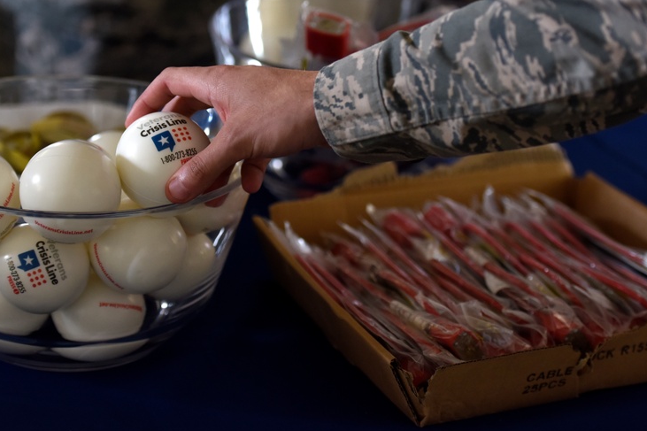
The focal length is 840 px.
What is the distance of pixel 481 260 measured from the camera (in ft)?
3.29

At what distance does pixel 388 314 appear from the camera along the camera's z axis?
90 centimetres

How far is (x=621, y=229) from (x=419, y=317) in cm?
41

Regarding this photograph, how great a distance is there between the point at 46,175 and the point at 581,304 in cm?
58

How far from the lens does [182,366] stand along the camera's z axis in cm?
86

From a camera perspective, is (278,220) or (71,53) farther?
(71,53)

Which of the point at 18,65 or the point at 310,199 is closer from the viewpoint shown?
the point at 310,199

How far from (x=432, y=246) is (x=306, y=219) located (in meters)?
0.17

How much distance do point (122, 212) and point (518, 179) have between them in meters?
0.65

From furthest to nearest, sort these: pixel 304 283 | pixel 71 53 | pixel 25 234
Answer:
pixel 71 53, pixel 304 283, pixel 25 234

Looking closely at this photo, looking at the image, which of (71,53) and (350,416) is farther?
(71,53)

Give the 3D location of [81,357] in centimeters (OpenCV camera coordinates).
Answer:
(-23, 14, 81)

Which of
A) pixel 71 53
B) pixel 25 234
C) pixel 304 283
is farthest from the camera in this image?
pixel 71 53

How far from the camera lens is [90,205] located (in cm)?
75

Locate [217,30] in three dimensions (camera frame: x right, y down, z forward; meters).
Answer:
(-0.16, -0.28, 1.28)

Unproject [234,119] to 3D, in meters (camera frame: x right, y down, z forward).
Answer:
(-0.09, -0.10, 0.82)

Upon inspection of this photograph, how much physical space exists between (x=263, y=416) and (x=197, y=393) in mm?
71

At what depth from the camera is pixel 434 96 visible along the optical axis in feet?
2.58

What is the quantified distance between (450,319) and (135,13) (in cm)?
143

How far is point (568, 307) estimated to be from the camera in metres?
0.91

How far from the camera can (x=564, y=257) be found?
3.36 feet

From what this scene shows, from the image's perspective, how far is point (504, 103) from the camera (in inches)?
30.4

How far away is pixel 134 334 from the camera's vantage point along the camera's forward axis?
2.67 ft
